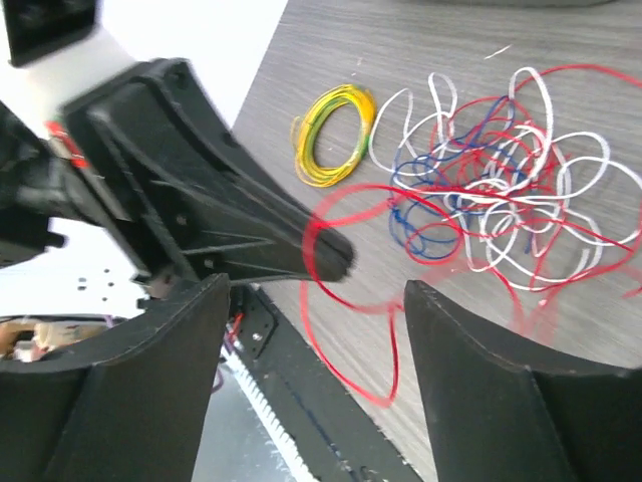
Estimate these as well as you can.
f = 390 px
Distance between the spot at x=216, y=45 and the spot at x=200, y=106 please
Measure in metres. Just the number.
0.599
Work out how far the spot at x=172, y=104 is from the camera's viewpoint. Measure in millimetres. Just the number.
167
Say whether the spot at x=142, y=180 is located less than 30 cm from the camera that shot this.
Yes.
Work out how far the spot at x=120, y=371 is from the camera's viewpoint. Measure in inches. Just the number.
2.8
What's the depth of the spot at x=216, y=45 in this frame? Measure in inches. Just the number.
27.1
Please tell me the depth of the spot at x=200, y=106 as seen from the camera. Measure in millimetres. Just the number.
178
